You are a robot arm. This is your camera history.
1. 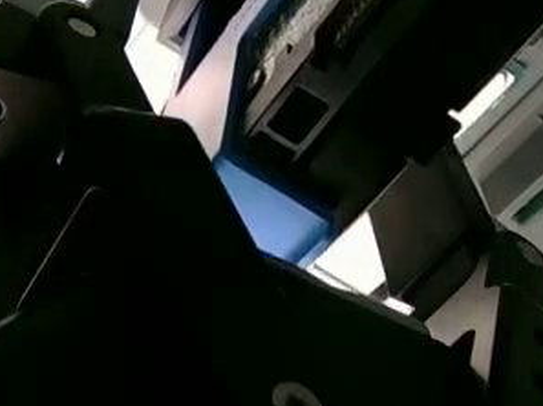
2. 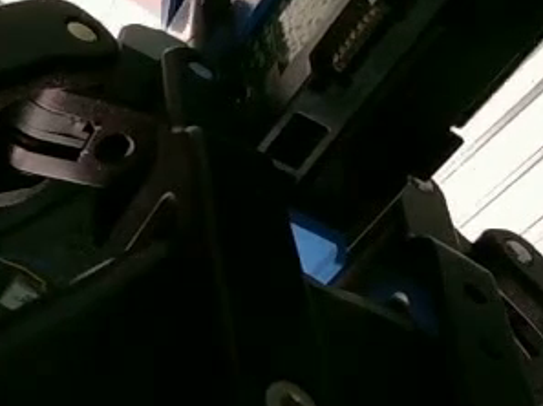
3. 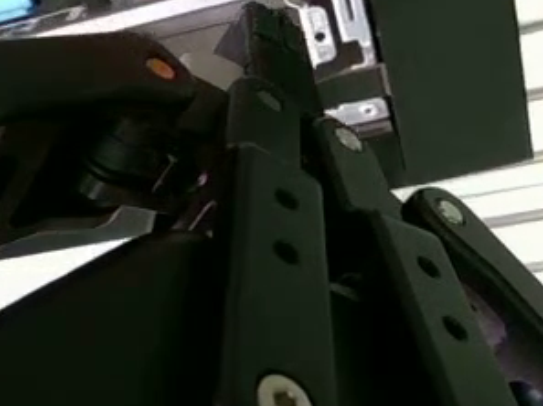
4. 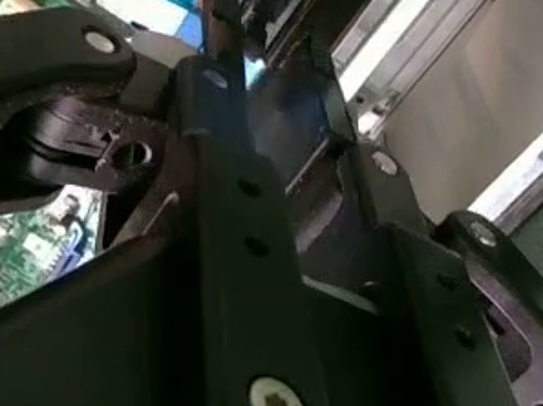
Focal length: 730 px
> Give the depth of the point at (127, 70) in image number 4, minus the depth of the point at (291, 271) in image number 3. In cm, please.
2.2cm
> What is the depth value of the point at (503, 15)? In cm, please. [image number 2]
Around 11.0cm
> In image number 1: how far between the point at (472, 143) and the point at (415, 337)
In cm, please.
Around 19.1cm
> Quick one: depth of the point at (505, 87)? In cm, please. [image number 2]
Around 48.5cm
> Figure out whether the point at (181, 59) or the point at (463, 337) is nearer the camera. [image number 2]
The point at (463, 337)
